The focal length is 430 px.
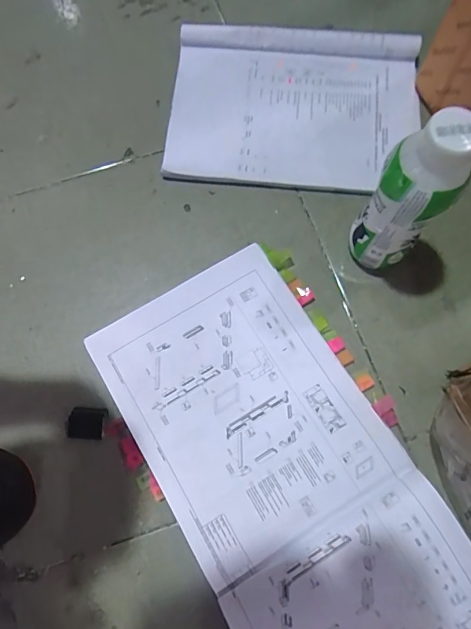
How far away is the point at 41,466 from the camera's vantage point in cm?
42.9

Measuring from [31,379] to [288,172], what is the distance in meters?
0.37

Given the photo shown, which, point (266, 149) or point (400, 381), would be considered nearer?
point (400, 381)

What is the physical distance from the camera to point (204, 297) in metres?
0.46

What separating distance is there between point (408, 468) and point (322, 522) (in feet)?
0.30

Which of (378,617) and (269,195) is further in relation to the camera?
(269,195)

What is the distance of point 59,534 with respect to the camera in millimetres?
419

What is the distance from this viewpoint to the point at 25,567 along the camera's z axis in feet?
1.35

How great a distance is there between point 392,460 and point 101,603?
0.978 ft

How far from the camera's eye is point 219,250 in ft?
1.62

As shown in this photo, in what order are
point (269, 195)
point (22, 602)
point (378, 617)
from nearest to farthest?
point (378, 617) → point (22, 602) → point (269, 195)

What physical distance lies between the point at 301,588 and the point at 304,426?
134 millimetres

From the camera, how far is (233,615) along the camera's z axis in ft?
1.22

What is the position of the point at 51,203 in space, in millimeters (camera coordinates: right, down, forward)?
(-216, -130, 509)

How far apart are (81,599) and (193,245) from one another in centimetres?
36.5

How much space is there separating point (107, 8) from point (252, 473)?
61.8 centimetres

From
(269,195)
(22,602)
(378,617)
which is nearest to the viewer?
(378,617)

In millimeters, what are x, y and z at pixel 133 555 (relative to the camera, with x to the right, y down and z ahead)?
(-96, 227, 410)

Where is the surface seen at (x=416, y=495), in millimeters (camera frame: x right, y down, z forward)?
(161, 160, 387)

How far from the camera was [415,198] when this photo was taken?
0.34 m

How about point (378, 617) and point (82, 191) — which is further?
point (82, 191)

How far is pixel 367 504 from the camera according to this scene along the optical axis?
0.39m

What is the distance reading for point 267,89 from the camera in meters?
0.54
